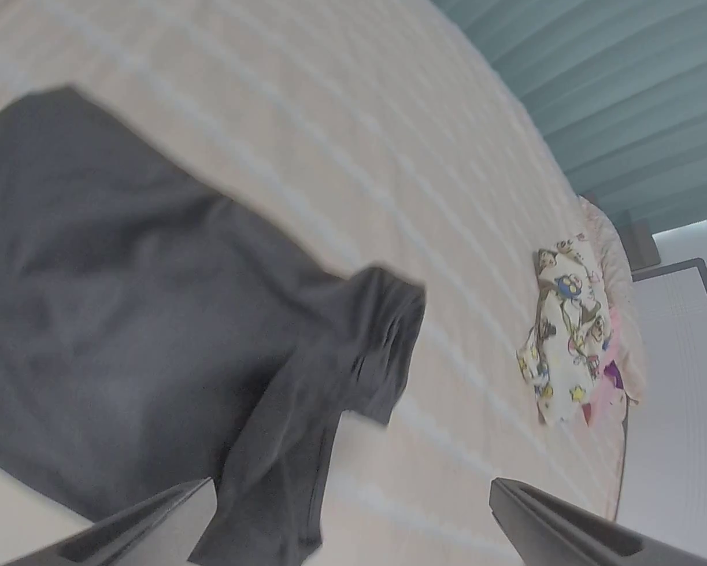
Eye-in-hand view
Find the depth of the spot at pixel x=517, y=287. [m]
0.410 m

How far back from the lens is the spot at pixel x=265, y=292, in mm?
163 mm

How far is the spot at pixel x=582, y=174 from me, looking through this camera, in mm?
1281 mm

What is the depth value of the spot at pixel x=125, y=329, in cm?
11.5 cm

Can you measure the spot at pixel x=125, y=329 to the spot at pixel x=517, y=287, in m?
0.454 m

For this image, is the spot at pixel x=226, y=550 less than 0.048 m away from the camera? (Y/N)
N

